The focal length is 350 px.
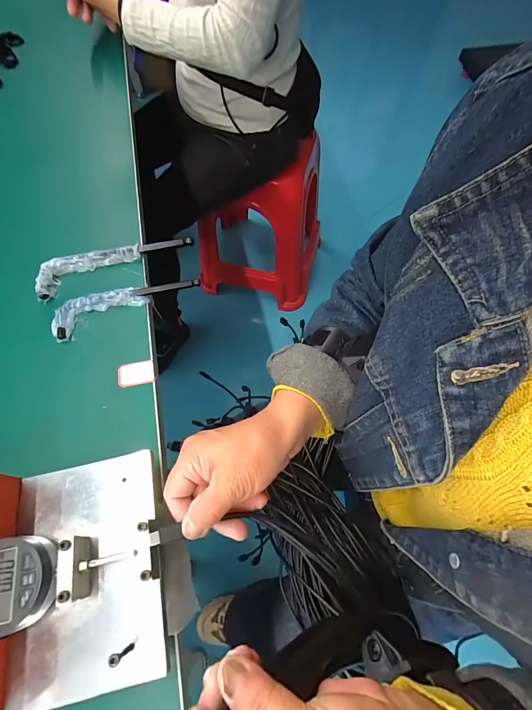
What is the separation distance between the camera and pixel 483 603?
7.06 inches

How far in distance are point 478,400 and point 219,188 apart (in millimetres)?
891

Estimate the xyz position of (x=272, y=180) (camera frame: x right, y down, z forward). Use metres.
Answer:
(0.016, -0.439, 0.870)

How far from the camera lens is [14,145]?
609 millimetres

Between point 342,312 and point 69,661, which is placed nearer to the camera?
point 69,661

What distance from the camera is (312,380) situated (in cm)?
28.1

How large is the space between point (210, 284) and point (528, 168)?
1.236 meters

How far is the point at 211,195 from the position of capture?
933 mm

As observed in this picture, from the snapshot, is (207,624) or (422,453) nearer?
(422,453)

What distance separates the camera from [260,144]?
74.1 centimetres

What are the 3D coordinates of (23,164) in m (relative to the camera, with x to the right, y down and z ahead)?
(-0.444, -0.348, 0.634)

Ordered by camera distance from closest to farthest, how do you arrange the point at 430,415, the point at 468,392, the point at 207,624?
1. the point at 468,392
2. the point at 430,415
3. the point at 207,624

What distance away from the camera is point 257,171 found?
824 millimetres

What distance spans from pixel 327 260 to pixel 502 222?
4.700 ft

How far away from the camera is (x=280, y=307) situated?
4.164 feet

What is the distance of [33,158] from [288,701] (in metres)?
0.839

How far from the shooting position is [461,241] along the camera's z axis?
0.600 ft

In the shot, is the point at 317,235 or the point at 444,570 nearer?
the point at 444,570

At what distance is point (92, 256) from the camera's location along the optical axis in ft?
1.322

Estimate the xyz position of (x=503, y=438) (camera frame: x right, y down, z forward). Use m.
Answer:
(0.125, 0.044, 0.182)

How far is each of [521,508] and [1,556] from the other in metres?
0.317

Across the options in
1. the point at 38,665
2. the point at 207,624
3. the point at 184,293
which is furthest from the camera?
the point at 184,293

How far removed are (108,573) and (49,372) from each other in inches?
8.50
